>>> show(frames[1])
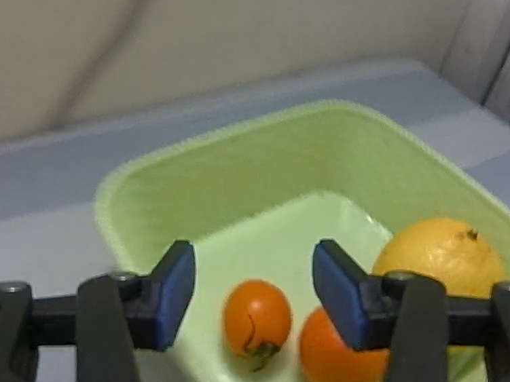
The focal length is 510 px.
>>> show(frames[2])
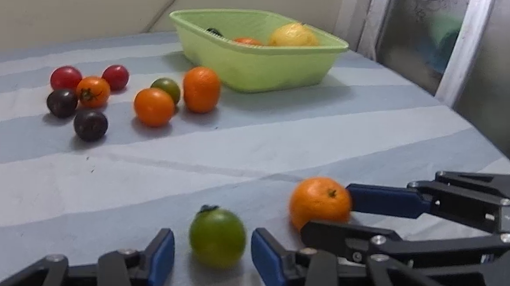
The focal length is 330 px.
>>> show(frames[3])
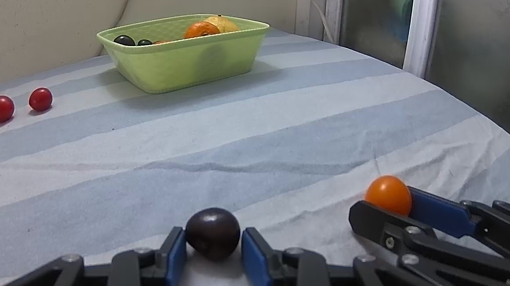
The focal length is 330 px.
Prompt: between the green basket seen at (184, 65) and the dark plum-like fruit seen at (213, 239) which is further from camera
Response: the green basket

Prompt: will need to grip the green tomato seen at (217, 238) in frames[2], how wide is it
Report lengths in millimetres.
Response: roughly 28 mm

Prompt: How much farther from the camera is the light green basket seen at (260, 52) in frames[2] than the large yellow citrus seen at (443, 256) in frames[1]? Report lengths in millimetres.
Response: 79 mm

